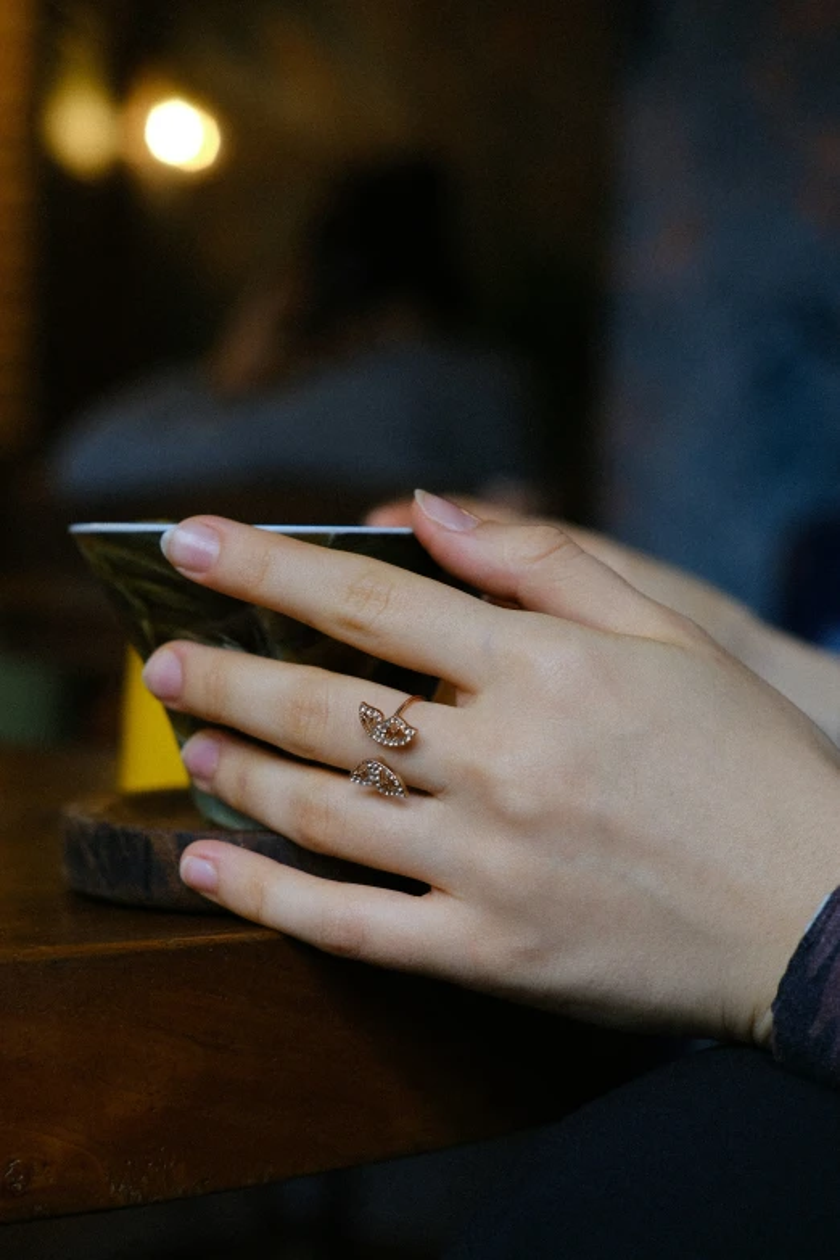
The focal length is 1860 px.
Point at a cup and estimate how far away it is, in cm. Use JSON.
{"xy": [235, 618], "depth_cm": 45.9}
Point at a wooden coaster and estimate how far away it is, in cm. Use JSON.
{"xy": [155, 850], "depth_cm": 46.0}
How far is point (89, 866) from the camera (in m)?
0.470
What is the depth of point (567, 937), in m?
0.427
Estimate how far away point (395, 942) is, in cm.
43.0
